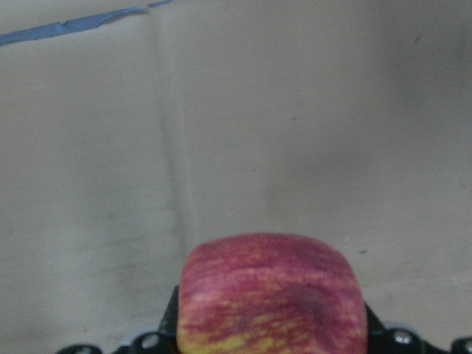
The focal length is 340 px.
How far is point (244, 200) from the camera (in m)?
0.257
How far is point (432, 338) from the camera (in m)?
0.256
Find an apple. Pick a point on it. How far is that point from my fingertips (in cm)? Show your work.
Where the fingertips would meet: pixel (263, 302), depth ≈ 16.0 cm
Apple: pixel (259, 293), depth ≈ 10.8 cm
Forward = object depth - fingertip depth = 10.8 - 16.0 = -5.2 cm
Right of the fingertips ≈ -0.5 cm
Down from the fingertips ≈ -2.2 cm
Straight-line distance = √(forward² + right² + down²) = √((-5.2)² + (-0.5)² + (-2.2)²) = 5.7 cm
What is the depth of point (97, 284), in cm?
26.1
